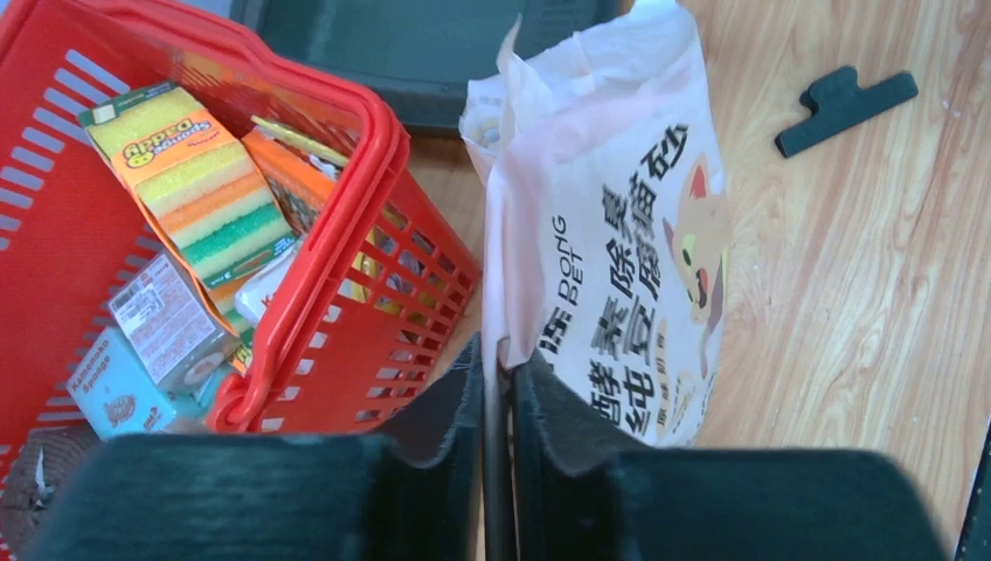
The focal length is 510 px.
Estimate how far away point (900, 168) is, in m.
0.370
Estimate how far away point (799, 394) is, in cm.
36.1
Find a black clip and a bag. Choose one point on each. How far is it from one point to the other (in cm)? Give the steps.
Black clip: at (840, 104), depth ~ 38.0 cm
Bag: at (587, 127), depth ~ 16.2 cm
Gap across the image ~ 24.5 cm
Depth gap = 38.0 - 16.2 = 21.8 cm
Distance = sqrt(gap across the image**2 + depth gap**2) = sqrt(24.5**2 + 21.8**2) = 32.8 cm
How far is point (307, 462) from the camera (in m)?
0.032
